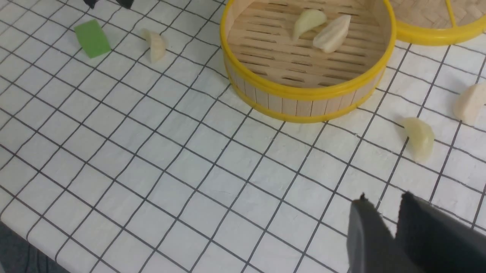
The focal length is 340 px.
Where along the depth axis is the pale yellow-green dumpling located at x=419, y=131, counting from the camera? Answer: approx. 41.2 centimeters
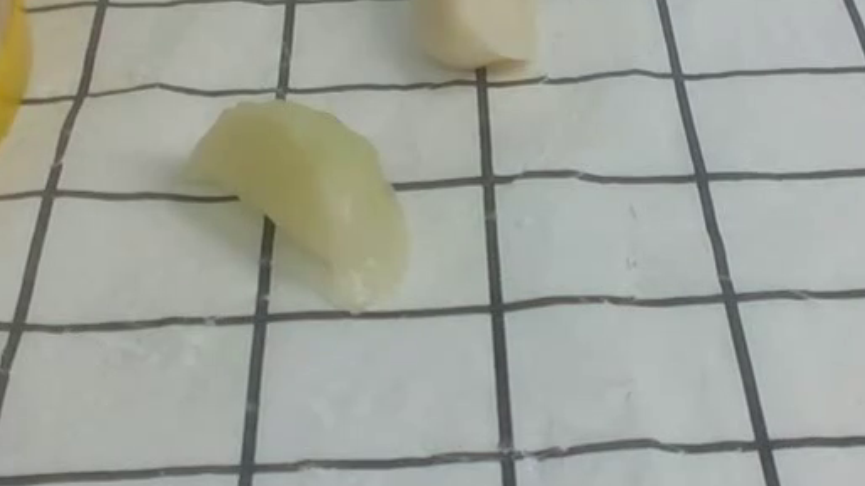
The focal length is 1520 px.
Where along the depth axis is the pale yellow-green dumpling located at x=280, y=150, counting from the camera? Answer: approx. 32.1 centimeters
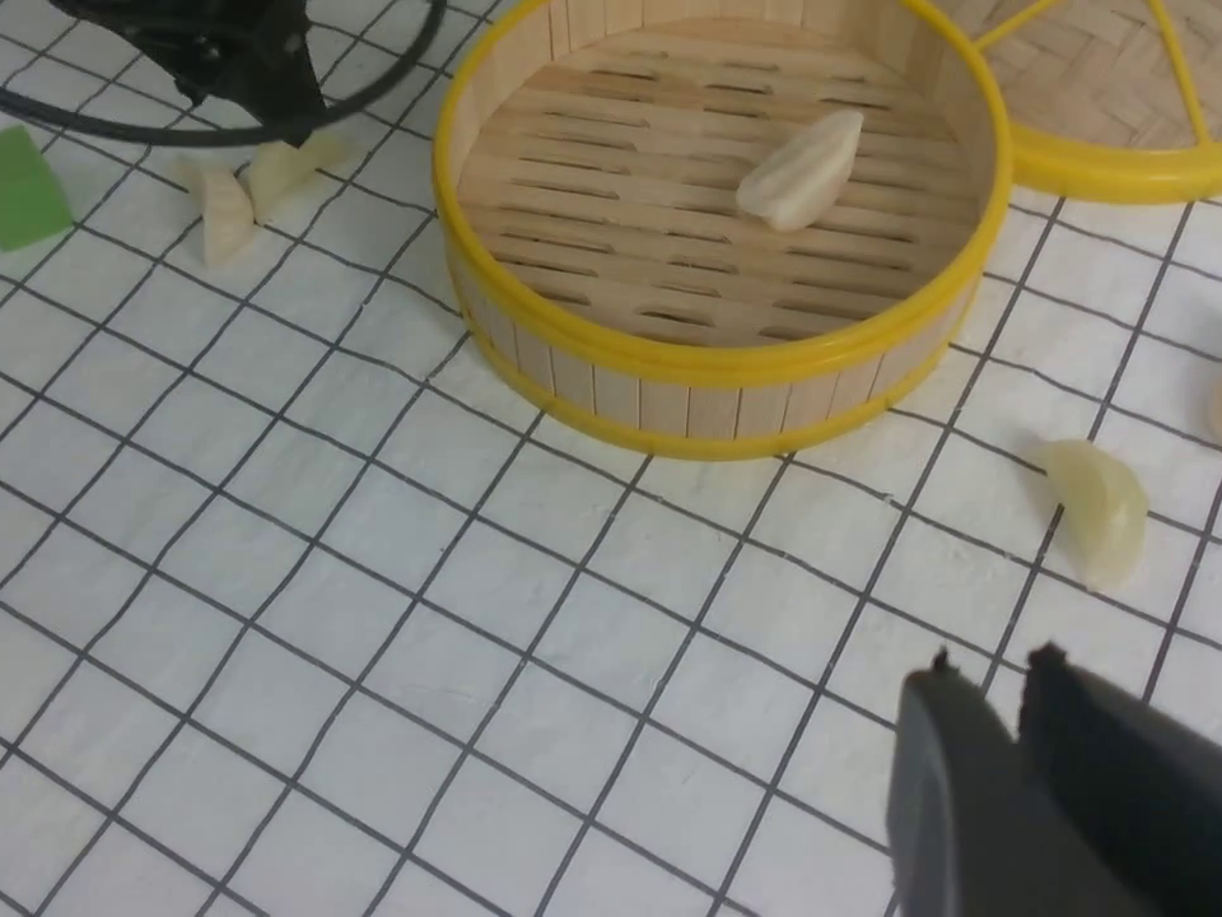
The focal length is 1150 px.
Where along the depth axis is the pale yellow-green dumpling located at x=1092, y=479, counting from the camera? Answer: approx. 41.9 centimeters
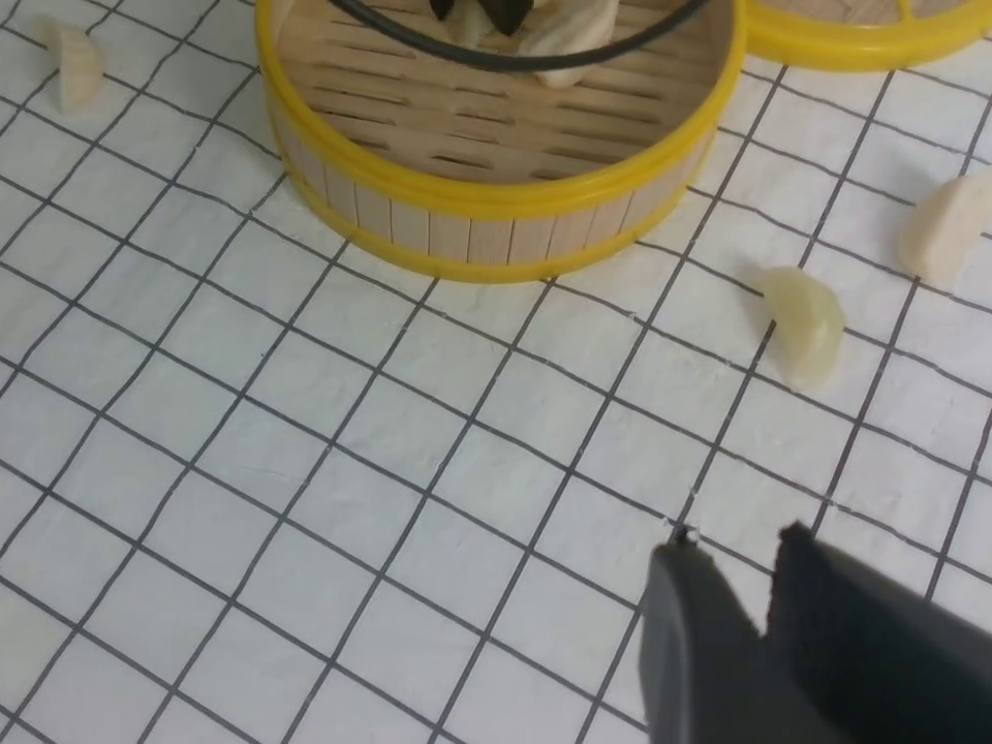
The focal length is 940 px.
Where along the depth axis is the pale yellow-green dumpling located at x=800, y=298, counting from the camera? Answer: approx. 41.1 centimeters
